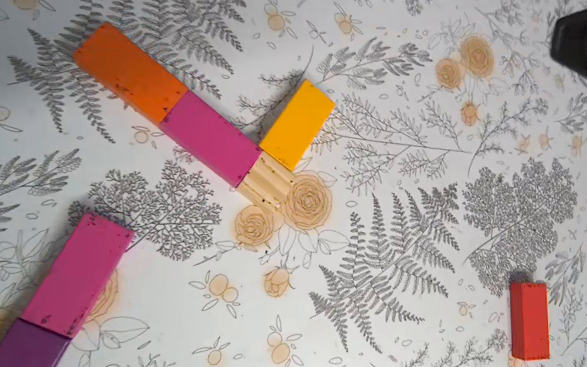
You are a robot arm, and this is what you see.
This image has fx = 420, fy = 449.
Judging by eye, point (64,122) is 28 cm from the camera.
The camera is separated from point (48,19) by 28 cm.
Point (323,169) appears at a camera distance of 32 cm.
Point (342,78) is at a depth of 34 cm.
Measured from the camera, point (108,122) is 29 cm away.
